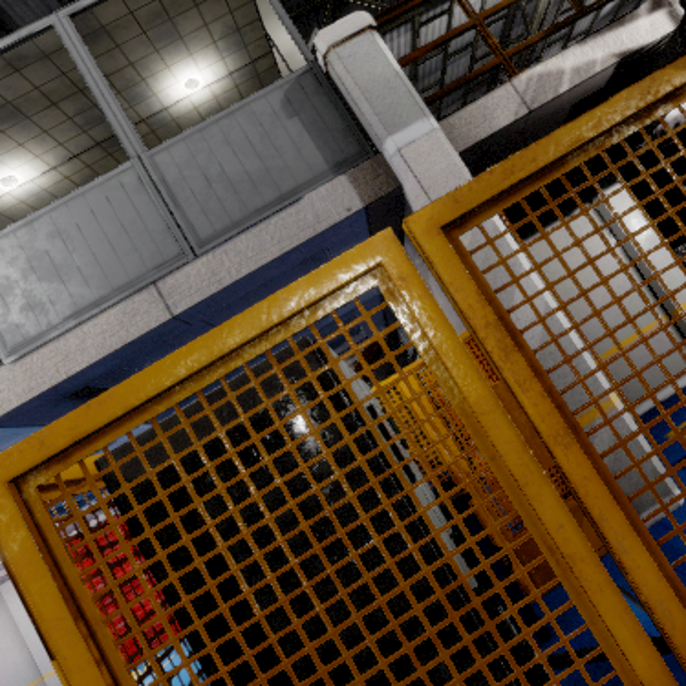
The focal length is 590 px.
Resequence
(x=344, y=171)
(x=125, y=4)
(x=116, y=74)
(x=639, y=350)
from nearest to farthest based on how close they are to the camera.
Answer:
(x=344, y=171) → (x=125, y=4) → (x=116, y=74) → (x=639, y=350)

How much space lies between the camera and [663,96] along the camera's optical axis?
1206mm

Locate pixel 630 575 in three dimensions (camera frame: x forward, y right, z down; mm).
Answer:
(1095, 564, 453)

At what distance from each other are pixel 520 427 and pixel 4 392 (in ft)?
18.7

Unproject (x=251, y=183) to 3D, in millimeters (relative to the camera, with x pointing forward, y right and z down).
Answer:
(5819, -857, -1562)

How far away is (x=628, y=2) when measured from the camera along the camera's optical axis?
17.2 m

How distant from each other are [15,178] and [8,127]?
96 centimetres

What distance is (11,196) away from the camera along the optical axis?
8.40m

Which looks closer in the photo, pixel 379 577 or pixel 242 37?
pixel 379 577

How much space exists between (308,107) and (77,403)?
3.90 meters

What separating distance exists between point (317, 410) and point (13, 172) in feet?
26.4

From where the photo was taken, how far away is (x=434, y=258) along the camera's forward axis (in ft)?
3.98

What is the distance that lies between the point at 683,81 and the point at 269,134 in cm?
510

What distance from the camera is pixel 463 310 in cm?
119

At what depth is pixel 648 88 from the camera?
1.21 metres

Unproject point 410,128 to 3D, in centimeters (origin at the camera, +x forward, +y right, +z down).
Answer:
(538, 65, -201)

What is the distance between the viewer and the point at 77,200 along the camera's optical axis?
5.97 metres

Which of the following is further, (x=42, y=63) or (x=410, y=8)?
(x=42, y=63)

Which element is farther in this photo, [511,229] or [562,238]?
[562,238]

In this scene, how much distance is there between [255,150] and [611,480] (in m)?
5.38

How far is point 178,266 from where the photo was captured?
578 cm

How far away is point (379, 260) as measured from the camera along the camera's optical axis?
48.2 inches

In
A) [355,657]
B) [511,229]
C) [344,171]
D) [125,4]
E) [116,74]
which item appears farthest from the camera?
[116,74]
